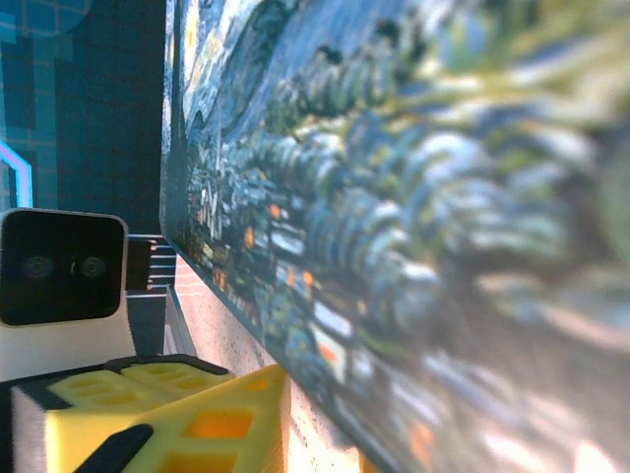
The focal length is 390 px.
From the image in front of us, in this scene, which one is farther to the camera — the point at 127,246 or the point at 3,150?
the point at 3,150

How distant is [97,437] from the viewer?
0.285ft

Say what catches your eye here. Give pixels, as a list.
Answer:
- printed box [395,197]

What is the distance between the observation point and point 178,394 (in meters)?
0.108

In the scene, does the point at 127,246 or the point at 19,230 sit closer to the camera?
the point at 19,230

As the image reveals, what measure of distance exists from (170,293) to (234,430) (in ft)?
2.051

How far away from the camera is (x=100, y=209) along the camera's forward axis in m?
0.609

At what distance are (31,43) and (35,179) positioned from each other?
7.24 inches

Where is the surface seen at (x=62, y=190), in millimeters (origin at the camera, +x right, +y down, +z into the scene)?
(-385, -76, 579)

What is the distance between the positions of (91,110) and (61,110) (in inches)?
1.48

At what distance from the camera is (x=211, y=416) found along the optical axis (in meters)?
0.072

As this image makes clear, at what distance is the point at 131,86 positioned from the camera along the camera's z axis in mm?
578

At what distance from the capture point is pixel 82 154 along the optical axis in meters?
0.576

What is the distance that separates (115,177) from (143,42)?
207mm

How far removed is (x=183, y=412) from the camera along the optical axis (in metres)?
0.068

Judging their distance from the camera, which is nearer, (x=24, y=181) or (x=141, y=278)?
(x=141, y=278)

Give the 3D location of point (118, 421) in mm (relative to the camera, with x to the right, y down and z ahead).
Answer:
(-46, 42, 89)

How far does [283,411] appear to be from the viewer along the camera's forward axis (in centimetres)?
7.7
